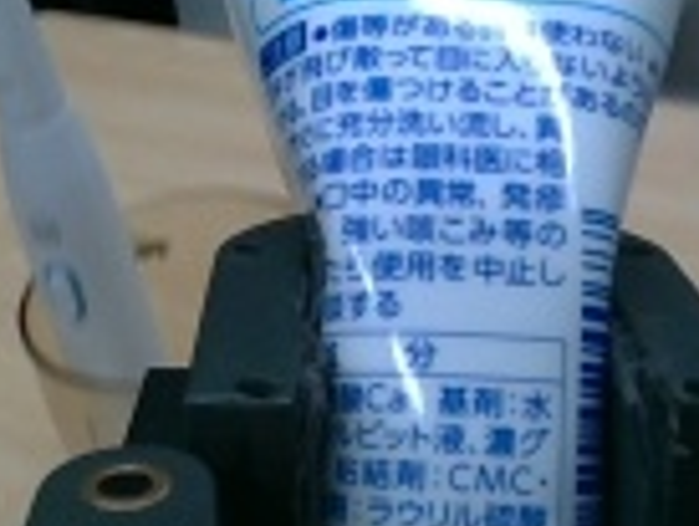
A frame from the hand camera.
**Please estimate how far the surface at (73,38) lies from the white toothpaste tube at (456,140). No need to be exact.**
Roughly 594mm in a straight line.

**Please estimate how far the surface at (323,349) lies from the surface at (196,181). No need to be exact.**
Roughly 413mm in a straight line.

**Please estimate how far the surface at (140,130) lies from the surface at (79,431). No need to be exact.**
Roughly 304mm in a straight line.

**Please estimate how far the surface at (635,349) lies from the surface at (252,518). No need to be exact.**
Roughly 32mm in a straight line.

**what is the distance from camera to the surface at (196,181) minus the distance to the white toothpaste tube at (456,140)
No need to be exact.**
About 404mm.

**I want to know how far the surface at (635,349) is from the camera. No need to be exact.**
Looks like 86mm.

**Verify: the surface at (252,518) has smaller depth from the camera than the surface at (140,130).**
Yes

